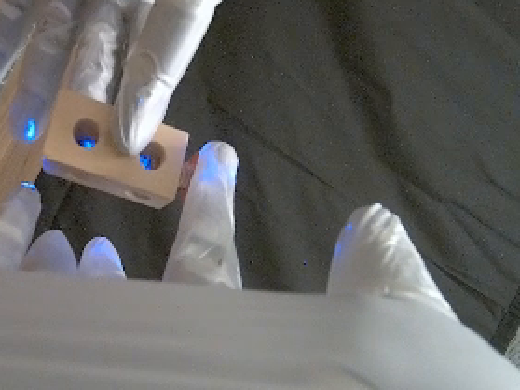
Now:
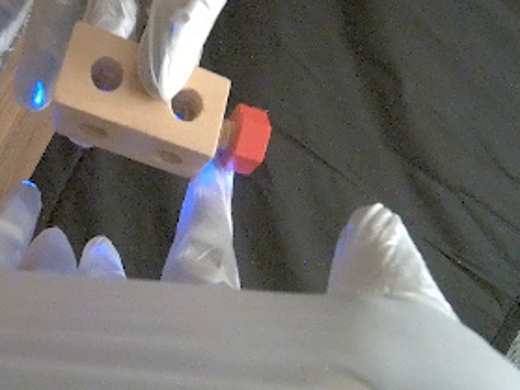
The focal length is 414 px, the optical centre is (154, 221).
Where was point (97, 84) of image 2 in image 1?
[78, 140]
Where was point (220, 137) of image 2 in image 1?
moved
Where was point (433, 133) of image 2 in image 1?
[422, 145]
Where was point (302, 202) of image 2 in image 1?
[294, 215]
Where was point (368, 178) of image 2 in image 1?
[357, 190]
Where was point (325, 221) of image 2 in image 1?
[317, 233]
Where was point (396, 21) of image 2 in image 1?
[383, 36]
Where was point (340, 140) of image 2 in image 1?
[330, 154]
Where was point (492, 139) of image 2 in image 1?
[481, 149]
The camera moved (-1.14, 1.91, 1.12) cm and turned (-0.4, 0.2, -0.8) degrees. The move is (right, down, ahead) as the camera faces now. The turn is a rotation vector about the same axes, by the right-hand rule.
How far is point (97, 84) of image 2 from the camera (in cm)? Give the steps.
Same point in image 1: (78, 140)
Lens distortion: small, but non-square pixels can throw off triangulation
Depth ≈ 17.6 cm
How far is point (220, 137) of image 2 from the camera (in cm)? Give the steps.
Same point in image 1: it moved, so can't triangulate
Depth ≈ 17.5 cm
